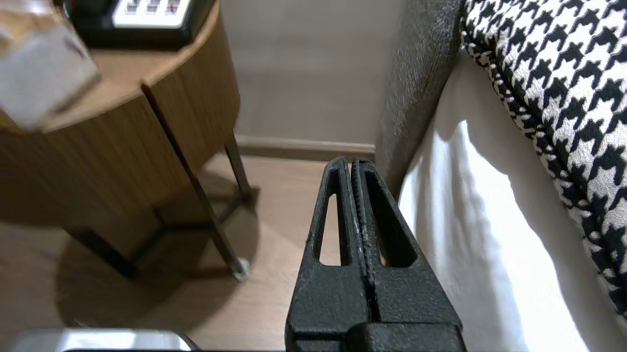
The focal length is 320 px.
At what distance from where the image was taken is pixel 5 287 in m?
0.687

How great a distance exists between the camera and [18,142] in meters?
0.288

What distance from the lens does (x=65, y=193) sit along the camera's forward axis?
1.118 feet

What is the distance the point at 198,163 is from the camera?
1.430 feet

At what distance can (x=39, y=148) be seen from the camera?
0.978ft

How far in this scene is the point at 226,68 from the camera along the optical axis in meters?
0.439

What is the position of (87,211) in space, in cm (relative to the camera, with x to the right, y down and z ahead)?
(-27.0, 4.2, 36.8)

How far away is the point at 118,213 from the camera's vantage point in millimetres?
390

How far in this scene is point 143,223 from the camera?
77.7cm

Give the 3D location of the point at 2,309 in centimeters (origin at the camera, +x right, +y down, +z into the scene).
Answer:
(-66.3, 28.2, 66.0)

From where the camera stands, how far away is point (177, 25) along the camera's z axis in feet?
1.133

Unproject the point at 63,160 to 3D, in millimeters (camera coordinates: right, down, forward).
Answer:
(-256, -17, 315)
